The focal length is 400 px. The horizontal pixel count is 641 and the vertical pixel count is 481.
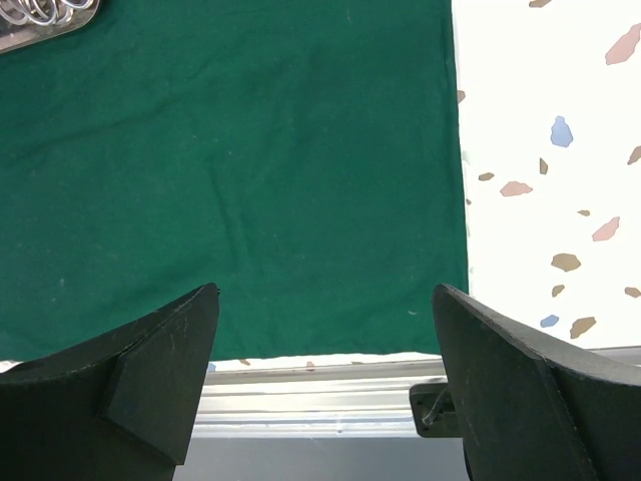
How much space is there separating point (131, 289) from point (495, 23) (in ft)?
1.181

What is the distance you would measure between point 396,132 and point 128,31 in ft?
0.615

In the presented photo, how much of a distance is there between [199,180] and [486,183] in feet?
0.691

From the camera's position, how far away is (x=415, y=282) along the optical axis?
12.51 inches

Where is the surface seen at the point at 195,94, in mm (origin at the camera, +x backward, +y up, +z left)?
(-269, 104, 91)

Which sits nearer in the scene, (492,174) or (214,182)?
(492,174)

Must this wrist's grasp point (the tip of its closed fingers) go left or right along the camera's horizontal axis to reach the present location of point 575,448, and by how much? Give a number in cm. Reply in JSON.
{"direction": "right", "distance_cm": 4.3}

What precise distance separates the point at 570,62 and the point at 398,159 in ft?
0.374

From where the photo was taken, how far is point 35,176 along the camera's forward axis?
0.326 m

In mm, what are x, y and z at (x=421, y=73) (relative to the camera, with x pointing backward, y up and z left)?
(-241, 107, -57)

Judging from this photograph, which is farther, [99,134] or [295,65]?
[99,134]

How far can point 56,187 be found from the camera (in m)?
0.327

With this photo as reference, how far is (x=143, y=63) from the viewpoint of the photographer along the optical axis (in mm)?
264

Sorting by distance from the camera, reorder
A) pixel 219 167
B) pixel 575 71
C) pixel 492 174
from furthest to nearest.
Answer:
1. pixel 219 167
2. pixel 492 174
3. pixel 575 71

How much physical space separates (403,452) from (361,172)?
329 mm

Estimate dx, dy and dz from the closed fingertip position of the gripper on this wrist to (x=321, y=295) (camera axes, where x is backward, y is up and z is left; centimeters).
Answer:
(-19.1, -2.4, 0.5)

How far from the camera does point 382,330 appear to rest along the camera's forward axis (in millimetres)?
350

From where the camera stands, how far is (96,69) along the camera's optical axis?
0.271 metres

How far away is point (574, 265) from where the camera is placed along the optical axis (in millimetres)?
292

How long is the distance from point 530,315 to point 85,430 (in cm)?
32.9

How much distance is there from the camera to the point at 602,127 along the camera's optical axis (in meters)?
0.243

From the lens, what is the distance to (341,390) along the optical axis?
40.3 cm

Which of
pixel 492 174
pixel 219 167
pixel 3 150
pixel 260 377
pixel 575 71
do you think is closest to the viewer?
pixel 575 71

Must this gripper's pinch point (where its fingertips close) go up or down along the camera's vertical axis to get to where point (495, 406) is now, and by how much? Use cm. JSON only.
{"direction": "down", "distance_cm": 2.1}

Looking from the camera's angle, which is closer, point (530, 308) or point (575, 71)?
point (575, 71)

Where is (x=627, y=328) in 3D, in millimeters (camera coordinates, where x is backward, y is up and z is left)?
(-313, -65, -240)

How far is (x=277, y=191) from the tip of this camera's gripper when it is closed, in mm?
163
